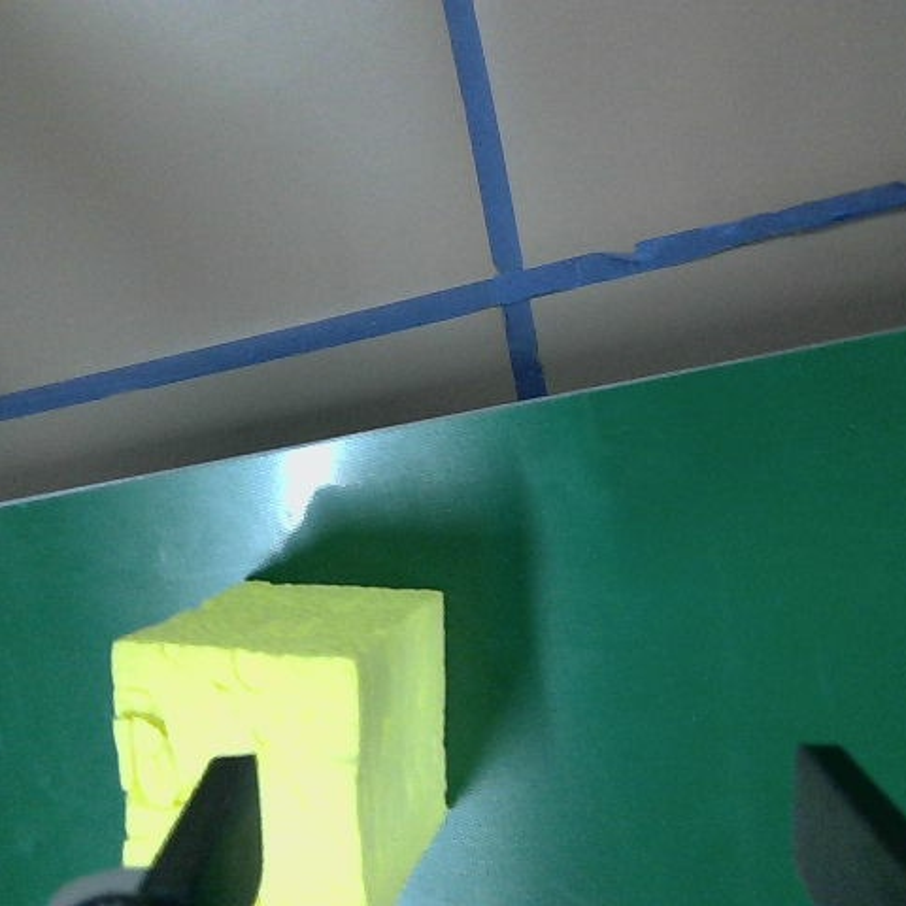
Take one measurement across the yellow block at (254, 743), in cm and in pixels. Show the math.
Actual span ≈ 8.0 cm
Endpoints: (117, 743), (442, 743)
Apparent span = 442 - 117 = 325 px
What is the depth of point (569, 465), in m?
0.23
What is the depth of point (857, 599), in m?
0.21
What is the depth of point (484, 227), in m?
0.29
